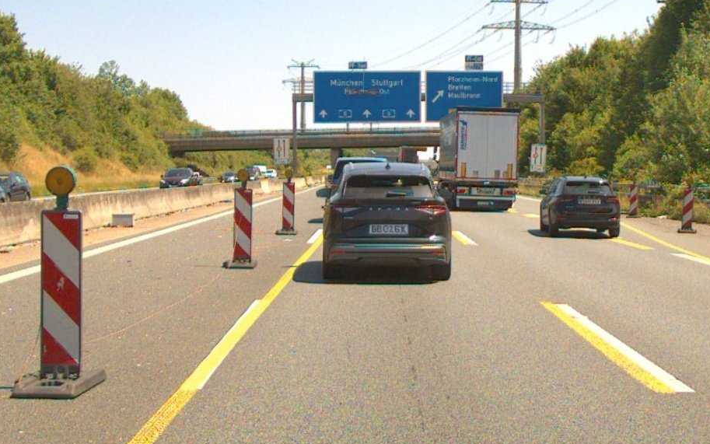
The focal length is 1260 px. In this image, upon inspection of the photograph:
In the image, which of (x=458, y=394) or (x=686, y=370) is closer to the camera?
(x=458, y=394)

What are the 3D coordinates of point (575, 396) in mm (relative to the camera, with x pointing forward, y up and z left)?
(8658, -1148, -1521)

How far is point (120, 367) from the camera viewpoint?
9.84 meters

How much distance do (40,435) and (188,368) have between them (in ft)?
6.99

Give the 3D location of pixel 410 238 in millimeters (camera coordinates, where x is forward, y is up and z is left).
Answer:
(16640, -204, -745)

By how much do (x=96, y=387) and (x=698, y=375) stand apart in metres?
4.45

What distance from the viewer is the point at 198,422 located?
7.67 m

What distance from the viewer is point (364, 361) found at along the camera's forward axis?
10.1 m

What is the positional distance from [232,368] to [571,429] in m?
3.23

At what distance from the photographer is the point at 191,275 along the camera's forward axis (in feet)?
60.3

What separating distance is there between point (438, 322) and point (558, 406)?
4.58 m

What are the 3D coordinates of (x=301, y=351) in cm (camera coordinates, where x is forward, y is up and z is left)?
(1077, -105, 45)

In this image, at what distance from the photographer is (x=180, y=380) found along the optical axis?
9256mm

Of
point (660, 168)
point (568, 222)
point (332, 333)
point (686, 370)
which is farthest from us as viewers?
point (660, 168)

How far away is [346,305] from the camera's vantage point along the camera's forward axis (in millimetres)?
14529

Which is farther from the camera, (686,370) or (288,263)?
(288,263)

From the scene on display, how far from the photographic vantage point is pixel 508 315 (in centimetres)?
1349

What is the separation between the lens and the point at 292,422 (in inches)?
309

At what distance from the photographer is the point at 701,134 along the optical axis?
50445mm

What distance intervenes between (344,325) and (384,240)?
4217mm

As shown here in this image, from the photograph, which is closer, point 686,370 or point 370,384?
point 370,384

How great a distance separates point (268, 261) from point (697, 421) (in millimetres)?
13310

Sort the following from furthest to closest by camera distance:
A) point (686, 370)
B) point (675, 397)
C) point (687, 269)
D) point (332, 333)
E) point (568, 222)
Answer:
point (568, 222) → point (687, 269) → point (332, 333) → point (686, 370) → point (675, 397)
